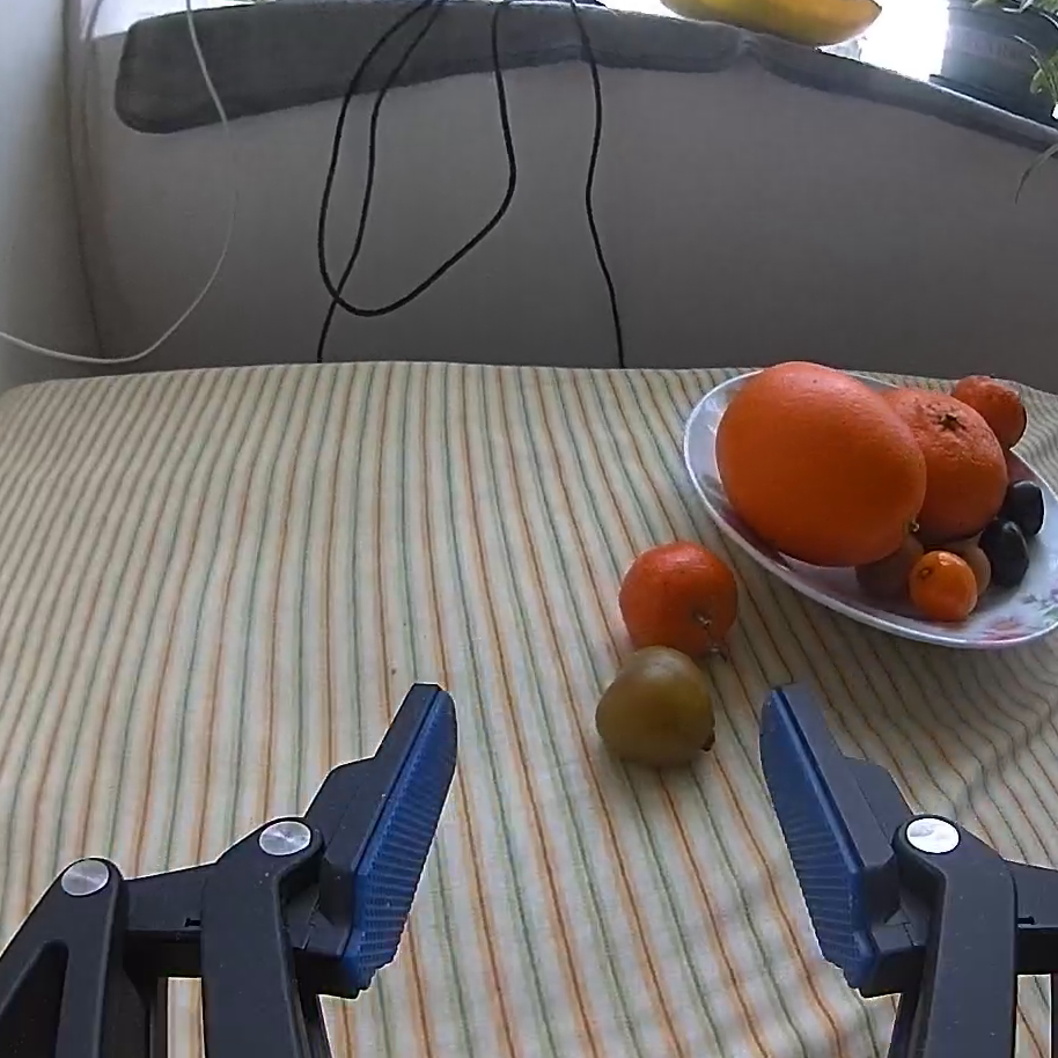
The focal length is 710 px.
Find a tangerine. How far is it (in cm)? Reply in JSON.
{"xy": [818, 464], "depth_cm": 21.3}
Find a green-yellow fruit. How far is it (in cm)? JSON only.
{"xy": [658, 705], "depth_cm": 18.6}
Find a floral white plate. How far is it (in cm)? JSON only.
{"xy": [1012, 616], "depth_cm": 23.0}
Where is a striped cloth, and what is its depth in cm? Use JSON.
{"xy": [156, 601], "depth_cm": 21.2}
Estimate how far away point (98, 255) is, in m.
0.390
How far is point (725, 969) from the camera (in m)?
0.149
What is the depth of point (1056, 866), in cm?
17.2
